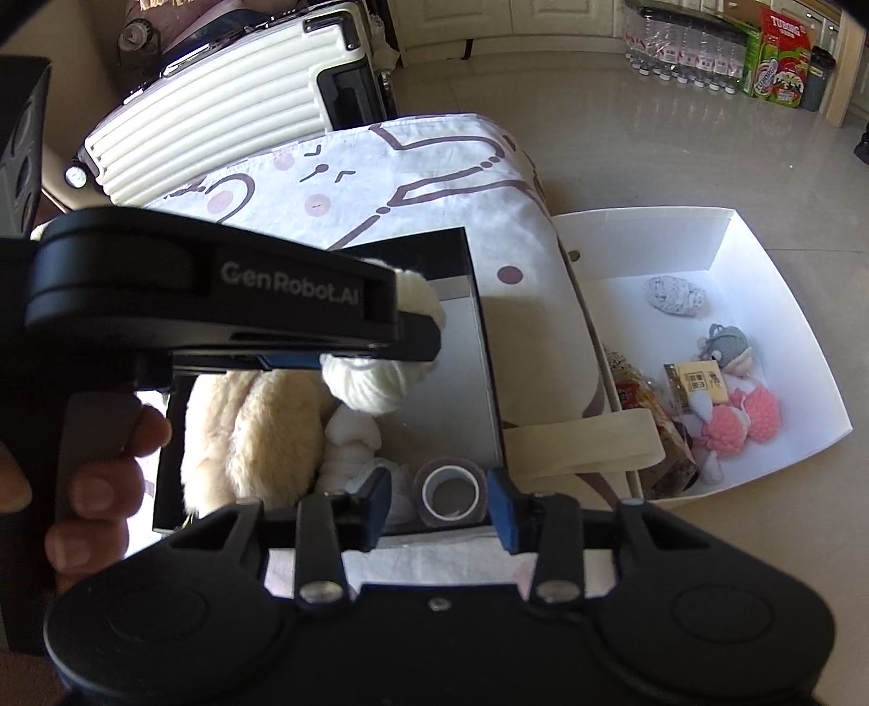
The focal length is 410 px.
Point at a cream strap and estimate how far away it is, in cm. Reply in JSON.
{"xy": [581, 440], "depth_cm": 23.6}
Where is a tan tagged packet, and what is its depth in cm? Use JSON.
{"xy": [697, 383], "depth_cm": 37.9}
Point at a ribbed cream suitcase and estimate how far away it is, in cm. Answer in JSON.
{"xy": [234, 113], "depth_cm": 41.1}
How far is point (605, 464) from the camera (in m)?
0.231
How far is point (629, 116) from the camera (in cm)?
73.1
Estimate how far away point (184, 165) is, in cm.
46.3
